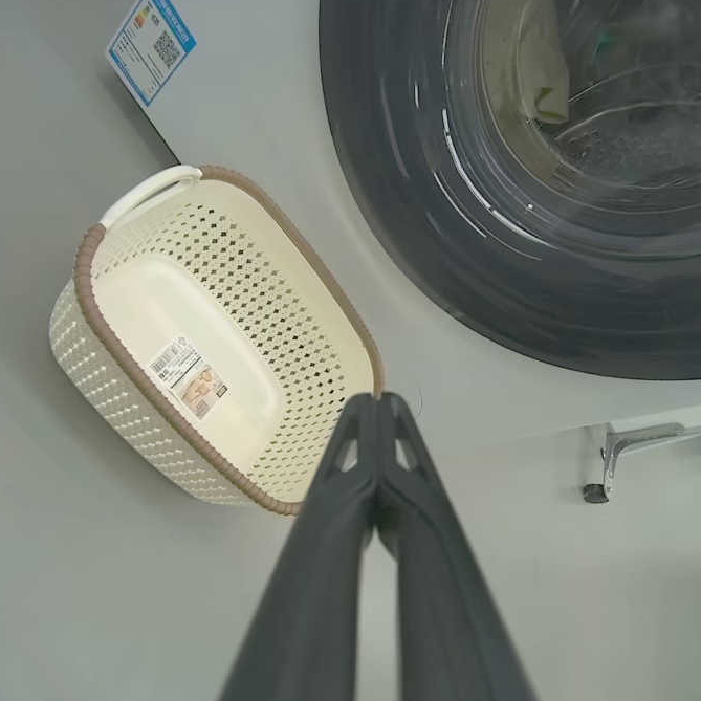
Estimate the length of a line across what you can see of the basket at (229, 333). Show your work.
True size ≈ 25.0 cm
Edge pixels: (124, 439), (312, 251)
Apparent size = √((312 − 124)² + (439 − 251)²) = 266 px
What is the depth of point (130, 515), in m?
0.464
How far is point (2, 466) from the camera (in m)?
0.404
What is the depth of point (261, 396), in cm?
60.2
